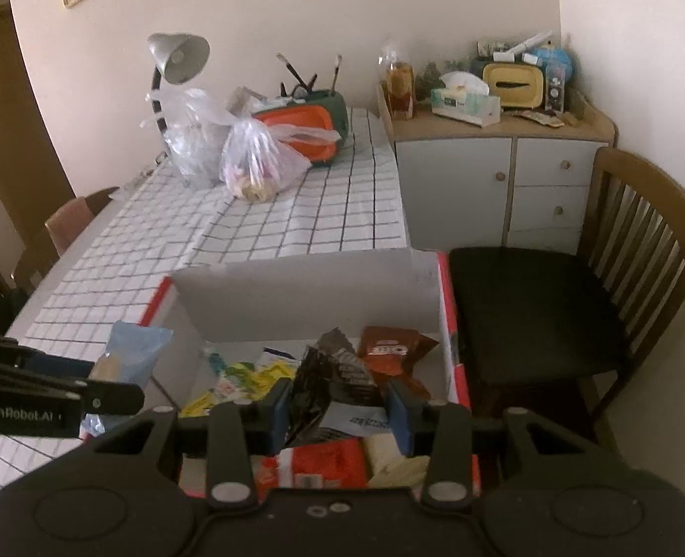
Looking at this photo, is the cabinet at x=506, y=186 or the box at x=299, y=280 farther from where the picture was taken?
the cabinet
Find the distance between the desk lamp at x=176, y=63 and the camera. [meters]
0.699 m
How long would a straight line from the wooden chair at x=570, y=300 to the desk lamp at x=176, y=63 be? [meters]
1.103 m
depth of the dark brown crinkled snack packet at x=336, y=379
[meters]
0.133 m
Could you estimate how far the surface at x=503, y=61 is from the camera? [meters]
0.792 m
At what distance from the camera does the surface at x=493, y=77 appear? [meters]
0.796 m
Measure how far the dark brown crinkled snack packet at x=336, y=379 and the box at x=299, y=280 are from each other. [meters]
0.217 m
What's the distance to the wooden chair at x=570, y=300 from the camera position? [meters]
0.772 m
